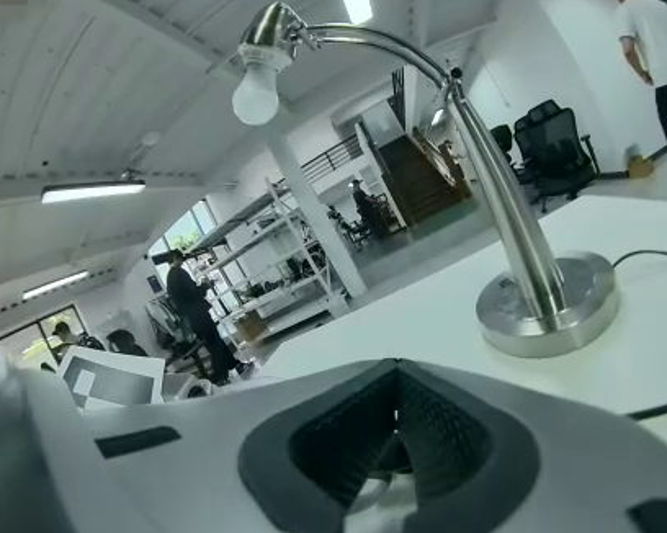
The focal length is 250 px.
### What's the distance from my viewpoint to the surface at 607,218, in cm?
22.4 cm

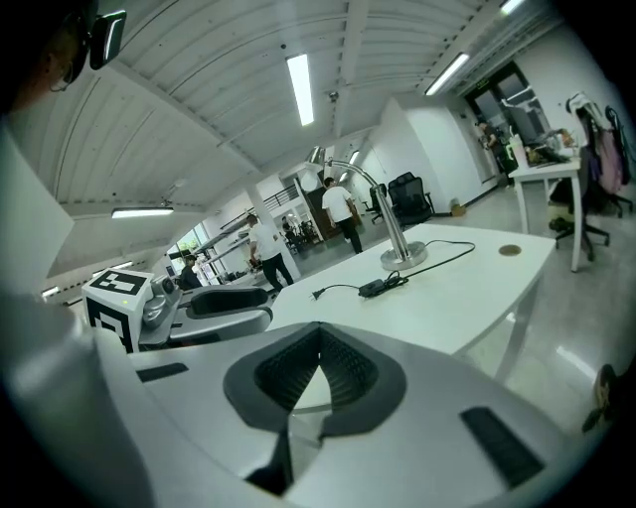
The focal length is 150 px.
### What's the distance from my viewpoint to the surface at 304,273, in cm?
389.9 cm

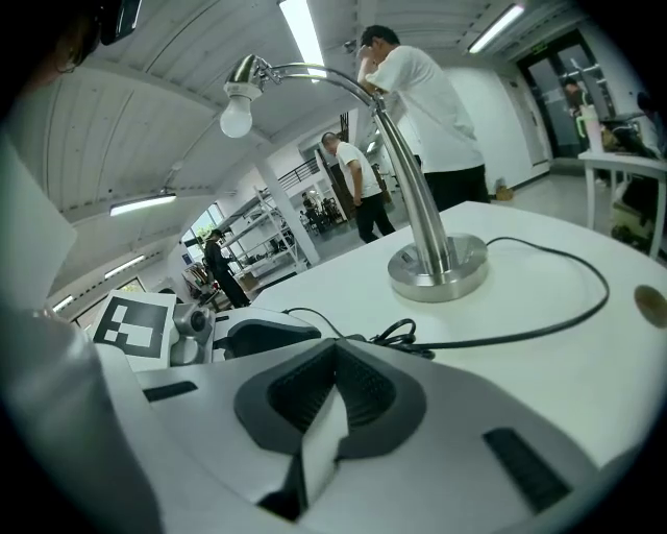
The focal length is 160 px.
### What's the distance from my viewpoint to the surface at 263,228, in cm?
367.4 cm

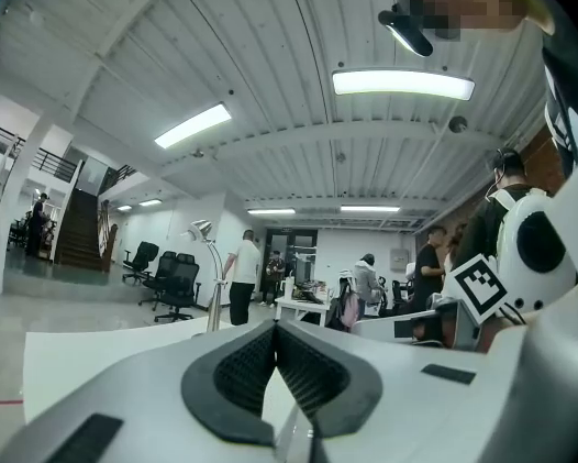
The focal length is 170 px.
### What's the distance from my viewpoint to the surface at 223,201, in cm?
373.5 cm

